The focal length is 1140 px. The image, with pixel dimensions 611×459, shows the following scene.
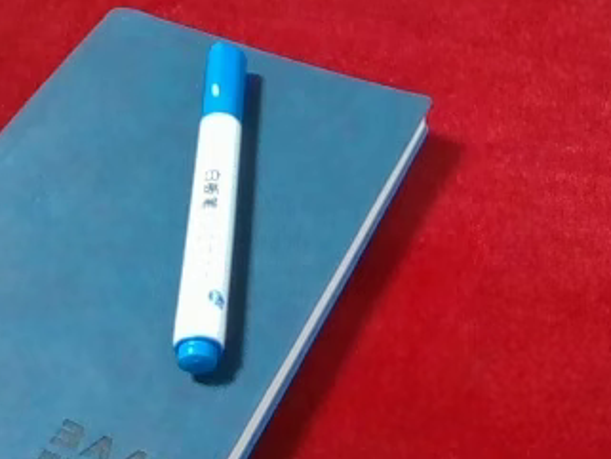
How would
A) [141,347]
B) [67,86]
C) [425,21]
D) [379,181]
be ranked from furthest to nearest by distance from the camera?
[425,21]
[67,86]
[379,181]
[141,347]

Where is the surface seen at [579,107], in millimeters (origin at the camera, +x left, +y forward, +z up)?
(-115, 476, 51)

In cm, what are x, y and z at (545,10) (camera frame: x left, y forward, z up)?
(-10.9, 51.3, 9.9)

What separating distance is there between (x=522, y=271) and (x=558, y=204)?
3.6 cm

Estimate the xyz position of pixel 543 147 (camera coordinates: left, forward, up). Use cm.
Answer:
(-9.7, 46.4, 3.3)

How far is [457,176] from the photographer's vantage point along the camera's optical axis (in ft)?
1.502

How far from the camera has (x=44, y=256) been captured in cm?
42.6

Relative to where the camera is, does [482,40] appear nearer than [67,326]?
No

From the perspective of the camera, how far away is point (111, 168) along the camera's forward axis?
44.9 cm

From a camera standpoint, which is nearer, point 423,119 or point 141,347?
point 141,347

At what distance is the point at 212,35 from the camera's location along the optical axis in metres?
0.491

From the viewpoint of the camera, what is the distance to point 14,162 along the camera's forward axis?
17.90 inches

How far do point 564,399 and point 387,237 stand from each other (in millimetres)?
92

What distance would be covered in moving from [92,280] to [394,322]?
110mm

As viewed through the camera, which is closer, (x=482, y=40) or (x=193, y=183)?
(x=193, y=183)

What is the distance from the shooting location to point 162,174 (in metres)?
0.445

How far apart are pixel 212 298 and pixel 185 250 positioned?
27mm

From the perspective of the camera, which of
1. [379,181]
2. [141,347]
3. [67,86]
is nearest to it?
[141,347]

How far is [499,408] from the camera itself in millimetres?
395

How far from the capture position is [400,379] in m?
0.404

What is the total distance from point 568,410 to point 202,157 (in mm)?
160

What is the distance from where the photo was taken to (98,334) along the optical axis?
40.2 cm

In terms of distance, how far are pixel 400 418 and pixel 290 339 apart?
46mm
